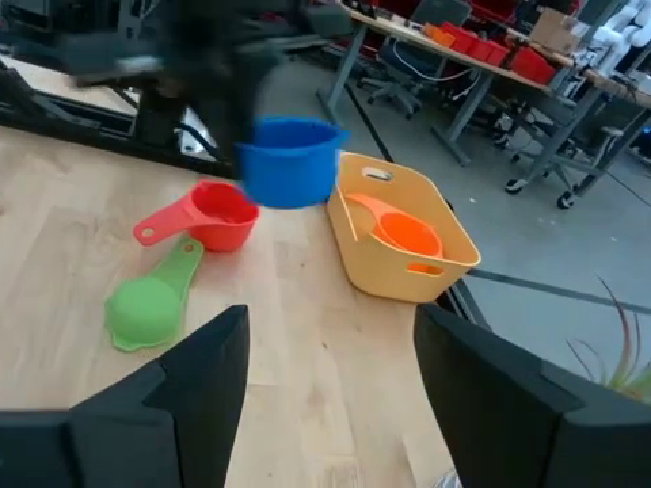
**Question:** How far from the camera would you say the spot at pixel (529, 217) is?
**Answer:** 10.9 feet

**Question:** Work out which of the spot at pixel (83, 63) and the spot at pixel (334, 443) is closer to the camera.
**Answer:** the spot at pixel (83, 63)

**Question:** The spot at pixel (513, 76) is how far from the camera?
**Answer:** 10.7 feet

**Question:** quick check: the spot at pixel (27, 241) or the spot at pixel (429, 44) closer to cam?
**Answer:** the spot at pixel (27, 241)

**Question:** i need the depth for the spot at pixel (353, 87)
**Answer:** 13.6 feet

